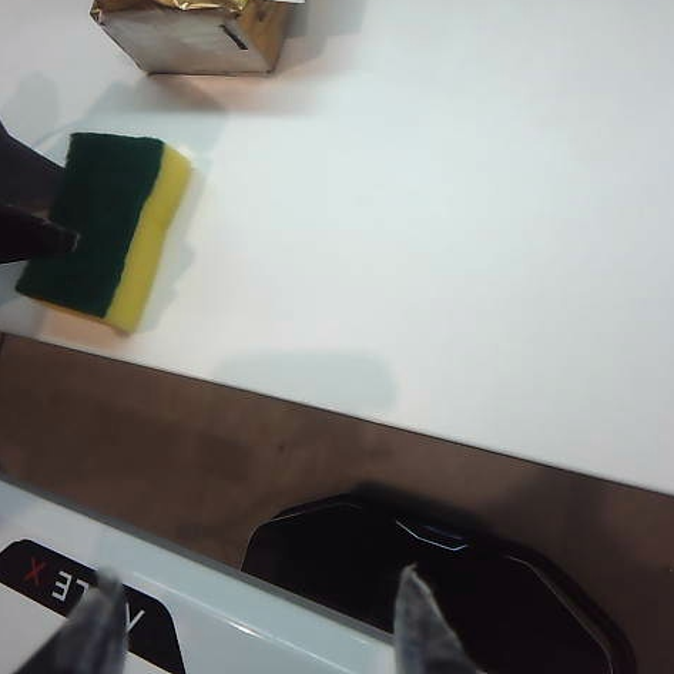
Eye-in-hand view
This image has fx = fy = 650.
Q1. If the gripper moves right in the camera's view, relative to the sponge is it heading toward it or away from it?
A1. away from it

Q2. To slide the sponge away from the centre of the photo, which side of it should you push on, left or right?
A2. right

